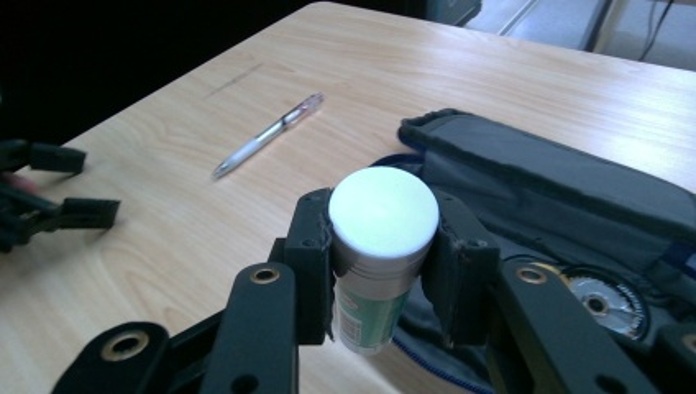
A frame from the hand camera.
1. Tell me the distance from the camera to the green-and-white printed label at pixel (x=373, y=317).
The camera's distance to the green-and-white printed label at pixel (x=373, y=317) comes out to 10.7 cm.
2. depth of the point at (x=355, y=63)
The depth at the point at (x=355, y=63) is 43.4 cm.
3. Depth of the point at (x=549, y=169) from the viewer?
From the viewpoint of this photo, the point at (x=549, y=169) is 23.3 cm away.
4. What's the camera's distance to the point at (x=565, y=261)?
The point at (x=565, y=261) sits 22.2 cm from the camera.
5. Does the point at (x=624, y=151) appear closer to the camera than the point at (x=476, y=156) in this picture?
No.
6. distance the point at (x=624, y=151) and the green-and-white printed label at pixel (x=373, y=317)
The point at (x=624, y=151) and the green-and-white printed label at pixel (x=373, y=317) sit about 30.2 cm from each other.
